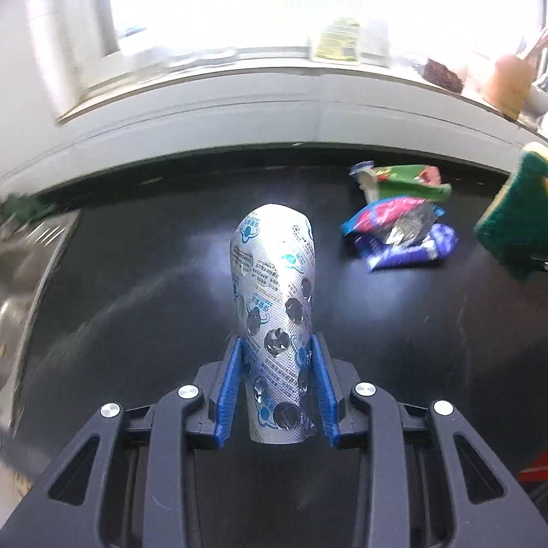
How wide does the hand have to open to take the silver pill blister pack at (x=273, y=273)?
=> 0.033m
Depth comparison between the white tiled sill at (x=315, y=98) and the silver pill blister pack at (x=273, y=273): which is farther?
=> the white tiled sill
Please report the distance between the lens and the black countertop at (x=145, y=277).
=> 0.297m
Tell me how far it is between the black countertop at (x=145, y=277) and the white tiled sill at (x=315, y=98).
=> 0.349m
